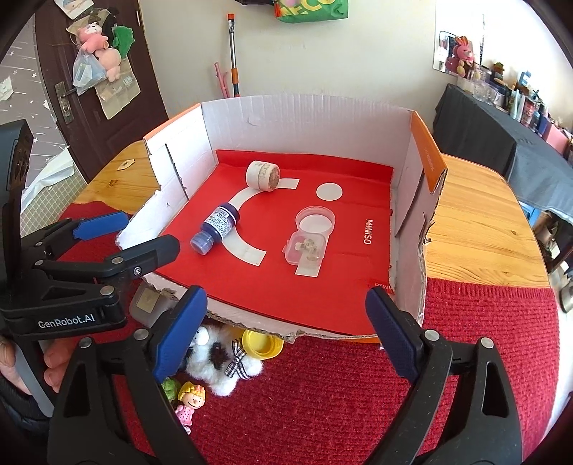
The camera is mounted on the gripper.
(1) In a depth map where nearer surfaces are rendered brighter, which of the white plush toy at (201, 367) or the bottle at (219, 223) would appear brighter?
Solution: the white plush toy
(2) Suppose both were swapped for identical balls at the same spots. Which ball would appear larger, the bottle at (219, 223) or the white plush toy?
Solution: the white plush toy
